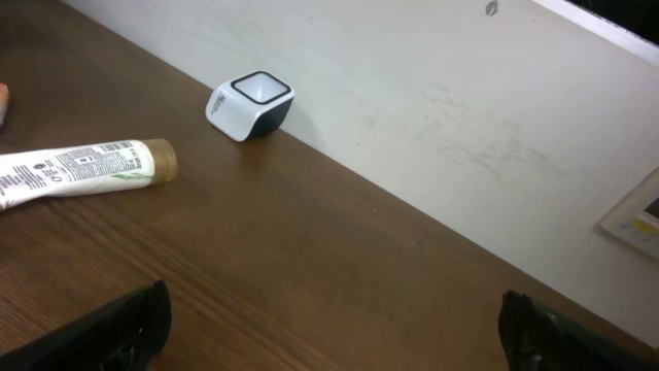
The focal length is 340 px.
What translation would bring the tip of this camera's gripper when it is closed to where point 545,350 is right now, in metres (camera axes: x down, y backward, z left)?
(0.003, 0.020, -0.050)

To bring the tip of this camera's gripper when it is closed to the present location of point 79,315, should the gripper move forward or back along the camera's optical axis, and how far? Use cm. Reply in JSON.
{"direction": "forward", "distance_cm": 13.1}

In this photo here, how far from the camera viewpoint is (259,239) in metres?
0.37

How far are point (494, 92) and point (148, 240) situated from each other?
526mm

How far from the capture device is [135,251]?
0.941 ft

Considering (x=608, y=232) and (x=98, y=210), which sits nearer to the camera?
(x=98, y=210)

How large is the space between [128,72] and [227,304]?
471mm

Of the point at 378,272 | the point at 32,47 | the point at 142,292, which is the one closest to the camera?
the point at 142,292

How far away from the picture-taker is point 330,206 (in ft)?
1.63

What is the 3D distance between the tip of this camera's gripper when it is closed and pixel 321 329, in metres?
0.23

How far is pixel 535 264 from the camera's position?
616 millimetres

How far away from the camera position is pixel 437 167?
599 millimetres

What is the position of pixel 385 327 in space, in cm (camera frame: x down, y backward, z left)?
(14.9, -34.7, -6.1)

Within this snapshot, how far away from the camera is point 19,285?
224 mm

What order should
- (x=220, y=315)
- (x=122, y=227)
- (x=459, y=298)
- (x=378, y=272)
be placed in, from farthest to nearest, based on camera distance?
(x=459, y=298) > (x=378, y=272) > (x=122, y=227) > (x=220, y=315)

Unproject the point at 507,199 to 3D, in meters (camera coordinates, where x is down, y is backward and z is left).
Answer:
(0.027, -0.587, -0.319)

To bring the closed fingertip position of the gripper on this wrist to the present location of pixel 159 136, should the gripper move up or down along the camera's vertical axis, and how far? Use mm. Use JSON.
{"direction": "up", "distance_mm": 99}

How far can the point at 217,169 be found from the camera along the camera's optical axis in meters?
0.45

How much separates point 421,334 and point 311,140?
0.40 m

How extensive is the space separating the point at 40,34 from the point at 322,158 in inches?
19.62

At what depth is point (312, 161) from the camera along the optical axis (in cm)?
60.0

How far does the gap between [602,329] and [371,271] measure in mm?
486

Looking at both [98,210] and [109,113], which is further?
[109,113]

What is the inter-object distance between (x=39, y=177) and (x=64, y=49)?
0.39m

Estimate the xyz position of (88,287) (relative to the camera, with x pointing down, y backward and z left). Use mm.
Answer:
(76, -244, 176)

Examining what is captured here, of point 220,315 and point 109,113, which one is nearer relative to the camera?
point 220,315

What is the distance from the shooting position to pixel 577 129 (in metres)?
0.52
